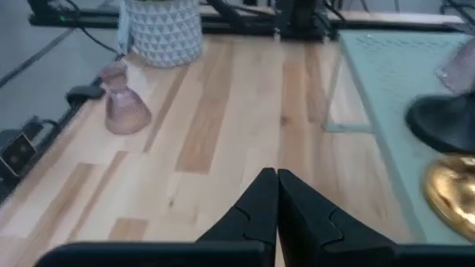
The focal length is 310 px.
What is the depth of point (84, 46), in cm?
244.2
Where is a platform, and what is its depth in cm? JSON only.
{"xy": [379, 97], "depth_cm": 26.0}
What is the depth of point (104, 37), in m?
0.732
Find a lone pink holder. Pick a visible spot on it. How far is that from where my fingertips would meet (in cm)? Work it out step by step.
Where the fingertips would meet: pixel (276, 180), depth ~ 10.9 cm
Lone pink holder: pixel (121, 105), depth ~ 43.2 cm
Ahead = object depth - fingertip depth = 43.2 - 10.9 = 32.3 cm
Right of the fingertips ~ -19.0 cm
Down from the fingertips ~ -5.1 cm
Distance = sqrt(ahead**2 + right**2 + down**2) = sqrt(32.3**2 + (-19.0)**2 + (-5.1)**2) = 37.8 cm
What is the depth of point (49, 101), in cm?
188.3
